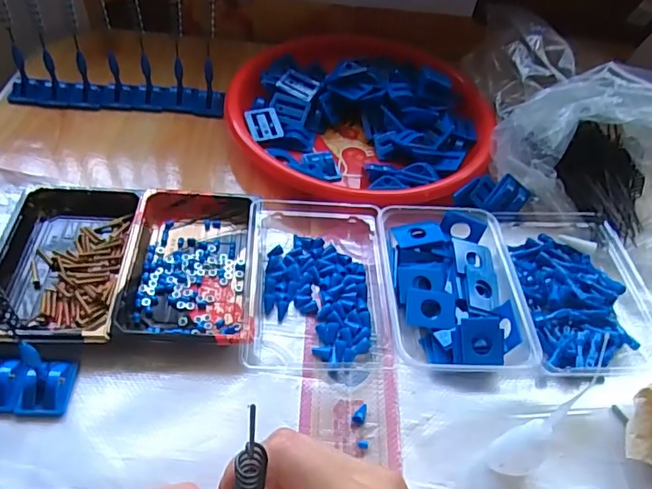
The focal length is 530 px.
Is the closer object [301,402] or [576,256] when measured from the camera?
[301,402]

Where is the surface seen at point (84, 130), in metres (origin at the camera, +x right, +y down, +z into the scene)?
(-0.276, -0.130, 0.603)

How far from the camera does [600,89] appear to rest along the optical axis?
0.527 m

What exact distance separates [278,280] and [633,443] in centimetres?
29.7

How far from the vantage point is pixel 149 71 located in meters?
0.604

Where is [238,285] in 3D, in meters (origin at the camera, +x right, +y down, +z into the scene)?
(-0.077, 0.036, 0.463)

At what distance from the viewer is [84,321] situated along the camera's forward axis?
42.4 cm

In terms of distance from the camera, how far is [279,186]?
0.541m

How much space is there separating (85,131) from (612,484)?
0.609m

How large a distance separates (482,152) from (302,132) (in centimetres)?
19.9

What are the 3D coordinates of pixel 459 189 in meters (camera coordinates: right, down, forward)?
(0.135, -0.056, 0.532)

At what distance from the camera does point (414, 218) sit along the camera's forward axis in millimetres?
498

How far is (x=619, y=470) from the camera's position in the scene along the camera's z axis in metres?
0.387

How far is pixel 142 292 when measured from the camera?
443mm

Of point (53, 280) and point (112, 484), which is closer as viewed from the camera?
point (112, 484)

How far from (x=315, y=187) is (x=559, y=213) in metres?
0.252

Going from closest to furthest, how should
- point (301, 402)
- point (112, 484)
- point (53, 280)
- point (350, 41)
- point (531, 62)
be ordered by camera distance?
point (112, 484), point (301, 402), point (53, 280), point (531, 62), point (350, 41)

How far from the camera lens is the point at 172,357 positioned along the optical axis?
0.416 m

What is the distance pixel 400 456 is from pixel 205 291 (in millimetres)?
208

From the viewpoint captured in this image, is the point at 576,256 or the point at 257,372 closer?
the point at 257,372

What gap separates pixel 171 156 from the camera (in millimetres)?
585

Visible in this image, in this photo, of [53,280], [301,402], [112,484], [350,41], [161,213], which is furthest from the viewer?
[350,41]

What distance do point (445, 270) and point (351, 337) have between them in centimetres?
10.3
